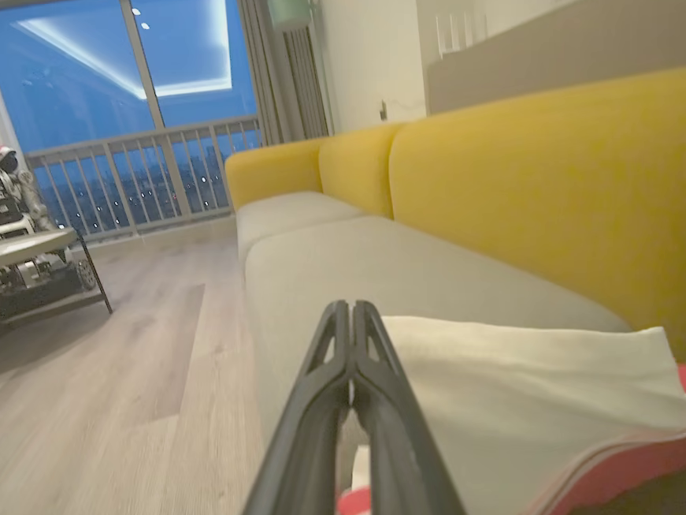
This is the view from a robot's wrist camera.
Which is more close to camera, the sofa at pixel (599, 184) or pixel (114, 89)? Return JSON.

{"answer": "sofa at pixel (599, 184)"}

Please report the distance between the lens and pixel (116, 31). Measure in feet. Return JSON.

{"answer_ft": 8.8}

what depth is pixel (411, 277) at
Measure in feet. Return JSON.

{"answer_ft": 2.6}

